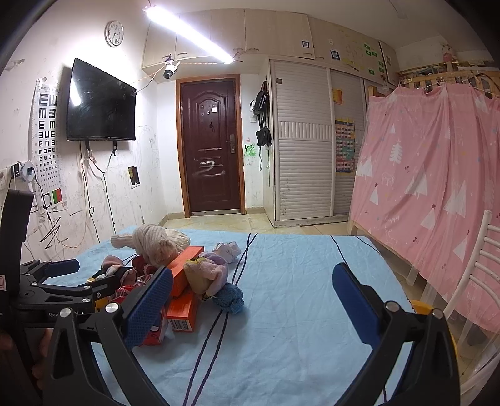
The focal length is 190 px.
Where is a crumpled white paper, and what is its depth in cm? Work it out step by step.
Pixel: (227, 250)
Edges: (218, 242), (237, 257)
Apparent size = sqrt((237 - 218)^2 + (257 - 242)^2) = 24 px
Actual size ≈ 3.8 cm
Distance from the camera = focal length * actual size / apparent size = 190 * 3.8 / 24 = 30.1 cm
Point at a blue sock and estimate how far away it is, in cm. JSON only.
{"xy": [230, 298], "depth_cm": 19.2}
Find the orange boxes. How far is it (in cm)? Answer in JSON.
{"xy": [184, 294], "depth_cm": 19.2}
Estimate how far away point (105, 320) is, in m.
0.050
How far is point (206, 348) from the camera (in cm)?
14.5
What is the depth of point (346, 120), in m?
2.021
